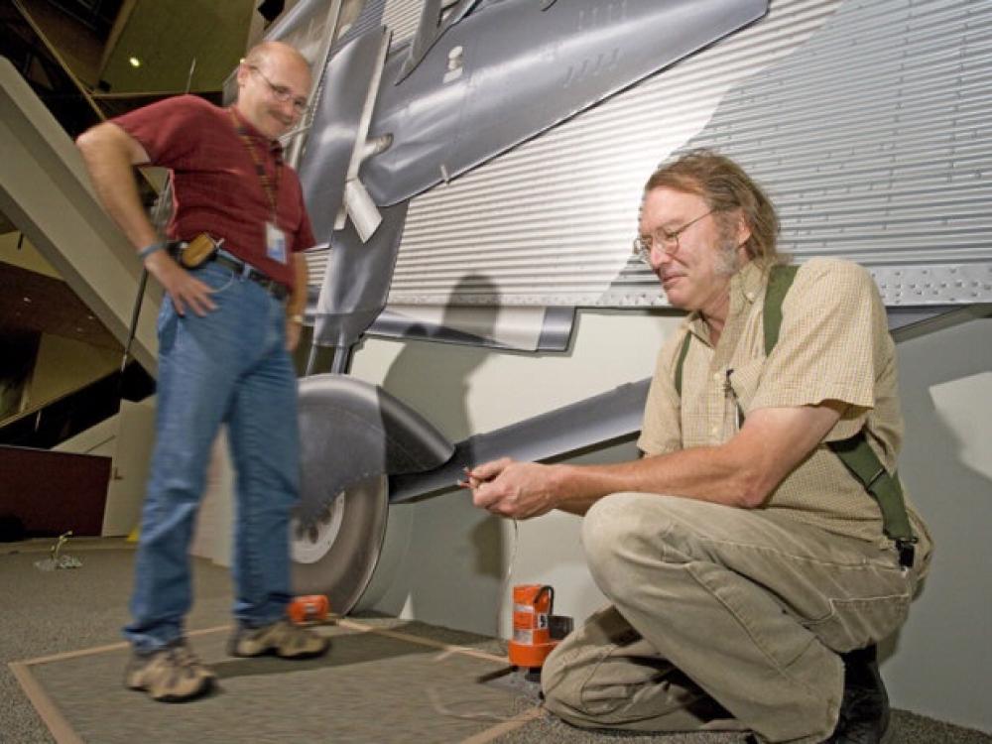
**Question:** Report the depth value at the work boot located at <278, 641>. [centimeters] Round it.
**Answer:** 217cm.

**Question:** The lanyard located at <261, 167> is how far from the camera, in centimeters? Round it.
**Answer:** 223cm.

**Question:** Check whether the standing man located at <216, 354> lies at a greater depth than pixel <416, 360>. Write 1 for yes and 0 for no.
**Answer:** 0

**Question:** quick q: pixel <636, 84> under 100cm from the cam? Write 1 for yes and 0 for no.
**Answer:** 0

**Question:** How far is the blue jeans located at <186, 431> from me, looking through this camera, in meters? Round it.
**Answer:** 1.96m.

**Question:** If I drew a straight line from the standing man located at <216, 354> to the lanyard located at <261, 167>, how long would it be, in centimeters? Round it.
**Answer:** 55cm.

